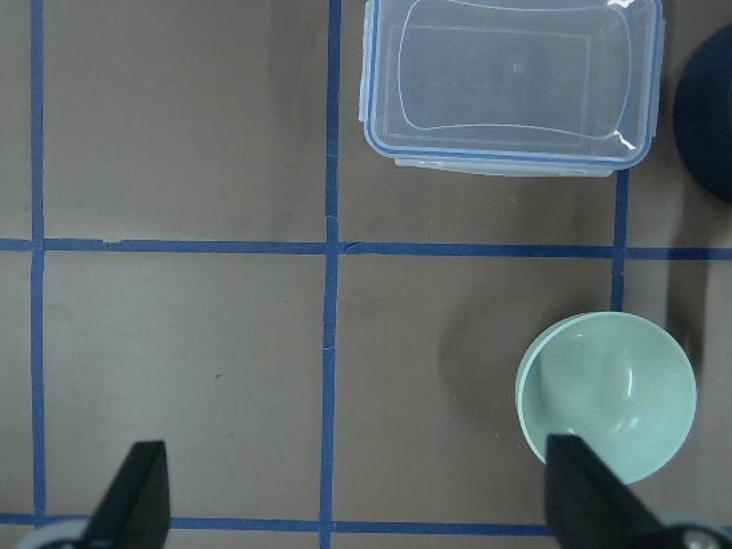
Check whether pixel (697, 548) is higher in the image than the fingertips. no
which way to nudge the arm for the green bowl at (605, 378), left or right right
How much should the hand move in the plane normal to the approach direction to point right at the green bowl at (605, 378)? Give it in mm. right by 236 millimetres; down by 100 millimetres
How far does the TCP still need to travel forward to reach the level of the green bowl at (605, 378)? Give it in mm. 347 millimetres
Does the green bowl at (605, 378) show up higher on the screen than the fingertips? yes
